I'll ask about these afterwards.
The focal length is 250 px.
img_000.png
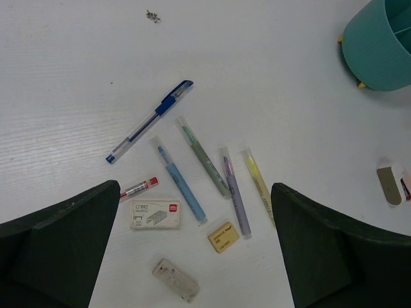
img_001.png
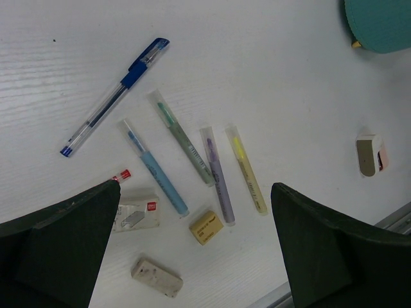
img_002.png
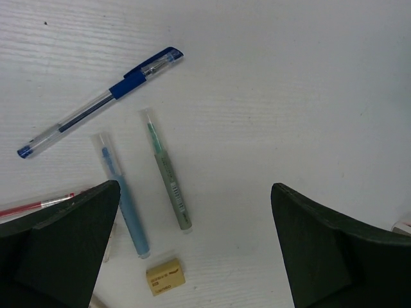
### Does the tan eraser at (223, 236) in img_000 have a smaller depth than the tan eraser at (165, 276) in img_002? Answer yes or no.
no

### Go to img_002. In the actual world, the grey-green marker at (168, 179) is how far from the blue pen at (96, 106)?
84 mm

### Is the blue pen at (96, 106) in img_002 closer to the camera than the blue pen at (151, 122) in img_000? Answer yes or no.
yes

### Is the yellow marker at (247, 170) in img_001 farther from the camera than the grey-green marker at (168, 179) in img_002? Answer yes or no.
yes

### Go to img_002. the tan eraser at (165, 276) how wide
33 mm

